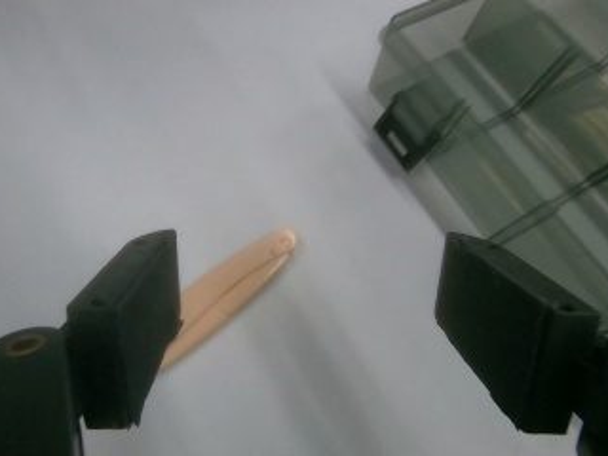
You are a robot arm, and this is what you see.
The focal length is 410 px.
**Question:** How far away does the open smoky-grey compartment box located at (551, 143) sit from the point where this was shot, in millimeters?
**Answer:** 210 mm

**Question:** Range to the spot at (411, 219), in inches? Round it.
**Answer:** 7 in

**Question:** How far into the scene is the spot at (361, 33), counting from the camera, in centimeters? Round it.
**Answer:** 23 cm

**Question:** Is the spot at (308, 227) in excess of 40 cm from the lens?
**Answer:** No

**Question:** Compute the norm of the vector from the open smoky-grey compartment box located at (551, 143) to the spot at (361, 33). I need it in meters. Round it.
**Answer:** 0.11 m

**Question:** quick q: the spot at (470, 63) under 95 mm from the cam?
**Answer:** No

